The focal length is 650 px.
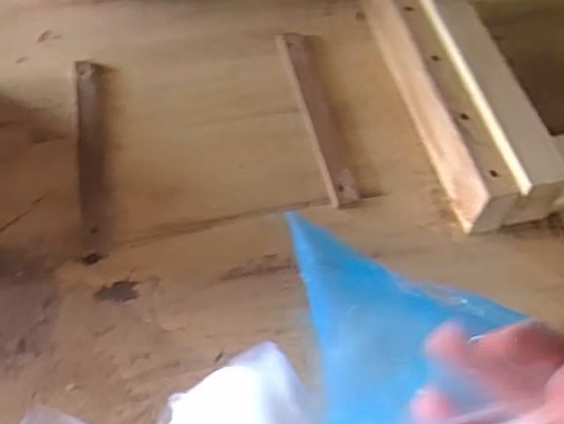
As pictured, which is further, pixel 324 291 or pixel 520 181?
pixel 520 181

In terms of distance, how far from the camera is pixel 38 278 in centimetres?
57.1

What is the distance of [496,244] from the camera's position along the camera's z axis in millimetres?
623

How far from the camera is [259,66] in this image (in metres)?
0.73

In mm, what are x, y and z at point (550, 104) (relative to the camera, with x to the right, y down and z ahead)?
(313, -125, 768)

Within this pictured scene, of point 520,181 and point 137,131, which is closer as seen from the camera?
point 520,181

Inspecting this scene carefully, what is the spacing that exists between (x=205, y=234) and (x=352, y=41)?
30.9cm

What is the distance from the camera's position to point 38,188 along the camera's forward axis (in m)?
0.62

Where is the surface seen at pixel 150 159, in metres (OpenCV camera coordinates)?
(-0.132, -0.053, 0.645)

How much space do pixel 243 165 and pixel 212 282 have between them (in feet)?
0.44

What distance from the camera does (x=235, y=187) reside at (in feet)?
2.09

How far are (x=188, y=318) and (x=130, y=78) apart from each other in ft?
0.97

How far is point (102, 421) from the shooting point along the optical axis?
501mm

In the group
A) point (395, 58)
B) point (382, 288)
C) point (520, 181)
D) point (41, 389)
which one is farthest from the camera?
point (395, 58)

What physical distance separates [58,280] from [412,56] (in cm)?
41.6

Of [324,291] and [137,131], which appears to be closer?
[324,291]

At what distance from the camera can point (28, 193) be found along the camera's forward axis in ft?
2.04

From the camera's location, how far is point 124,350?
1.763 feet

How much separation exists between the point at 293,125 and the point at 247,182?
85 millimetres

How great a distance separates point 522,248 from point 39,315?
0.45m

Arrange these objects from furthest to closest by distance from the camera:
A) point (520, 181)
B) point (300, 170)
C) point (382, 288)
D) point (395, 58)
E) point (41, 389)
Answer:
1. point (395, 58)
2. point (300, 170)
3. point (520, 181)
4. point (41, 389)
5. point (382, 288)

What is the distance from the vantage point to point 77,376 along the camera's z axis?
522 mm

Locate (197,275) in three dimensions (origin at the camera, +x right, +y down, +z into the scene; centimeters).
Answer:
(-7.6, 5.8, 58.2)
